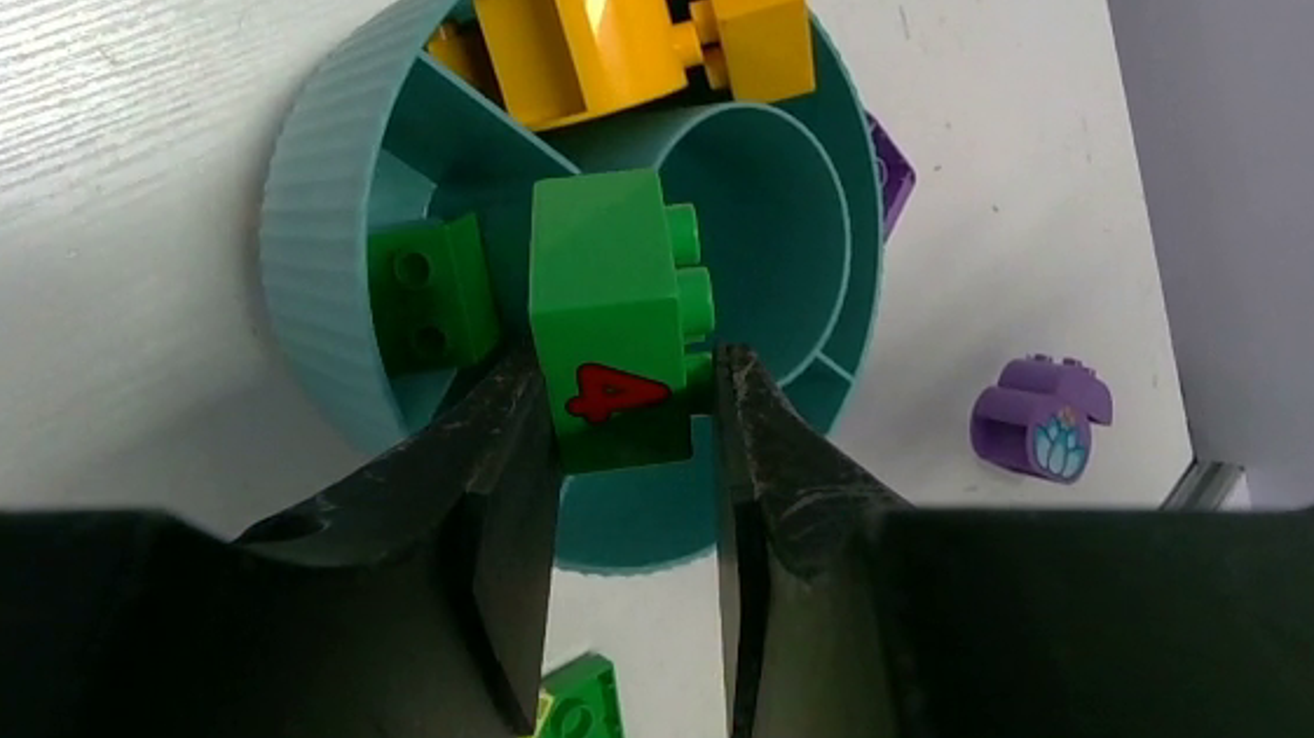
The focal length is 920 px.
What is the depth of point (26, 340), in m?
0.210
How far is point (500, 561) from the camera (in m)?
0.095
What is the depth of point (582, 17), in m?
0.175
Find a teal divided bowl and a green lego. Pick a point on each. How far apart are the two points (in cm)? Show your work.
Teal divided bowl: pixel (366, 160), depth ≈ 16.4 cm
Green lego: pixel (621, 294), depth ≈ 12.4 cm
Offset across the image ≈ 5.3 cm
Depth offset = 16.4 - 12.4 = 4.0 cm
Straight-line distance = √(offset across the image² + depth offset²) = √(5.3² + 4.0²) = 6.6 cm
